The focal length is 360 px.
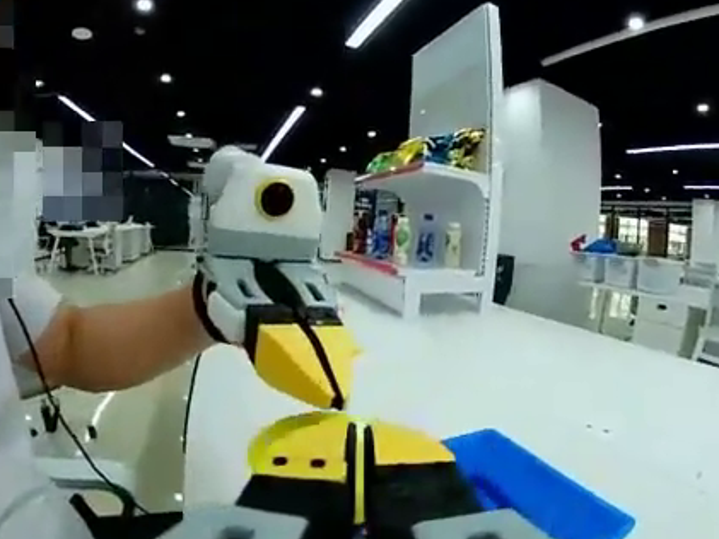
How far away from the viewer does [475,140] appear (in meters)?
1.284

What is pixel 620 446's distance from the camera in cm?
39.7

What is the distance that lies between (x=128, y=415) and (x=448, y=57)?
2577 millimetres

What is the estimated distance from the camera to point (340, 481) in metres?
0.075

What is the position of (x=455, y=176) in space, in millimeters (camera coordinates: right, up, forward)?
(337, 326, 1210)

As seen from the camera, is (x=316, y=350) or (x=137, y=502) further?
(x=137, y=502)

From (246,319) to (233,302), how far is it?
13mm

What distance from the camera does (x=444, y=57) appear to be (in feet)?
5.001

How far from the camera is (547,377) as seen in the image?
691 mm

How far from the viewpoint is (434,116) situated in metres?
1.628

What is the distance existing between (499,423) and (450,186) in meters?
1.012

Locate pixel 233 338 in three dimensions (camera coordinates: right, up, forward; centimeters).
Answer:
(-6.7, -3.7, 18.0)

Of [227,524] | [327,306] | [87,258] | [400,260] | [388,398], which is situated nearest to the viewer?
[227,524]

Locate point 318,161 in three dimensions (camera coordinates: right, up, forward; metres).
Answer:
(-0.686, 1.800, 5.783)

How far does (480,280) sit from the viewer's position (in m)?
1.307

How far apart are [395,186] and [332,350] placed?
1.449 m

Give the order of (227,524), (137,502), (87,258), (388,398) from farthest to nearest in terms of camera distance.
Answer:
(87,258) → (388,398) → (137,502) → (227,524)

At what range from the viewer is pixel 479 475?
1.229 ft

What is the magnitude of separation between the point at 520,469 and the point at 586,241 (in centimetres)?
279.6

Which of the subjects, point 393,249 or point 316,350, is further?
point 393,249

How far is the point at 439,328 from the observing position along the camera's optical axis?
109.3cm

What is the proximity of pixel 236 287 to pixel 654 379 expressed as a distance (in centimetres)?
90.4

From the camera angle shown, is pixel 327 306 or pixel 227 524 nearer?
pixel 227 524
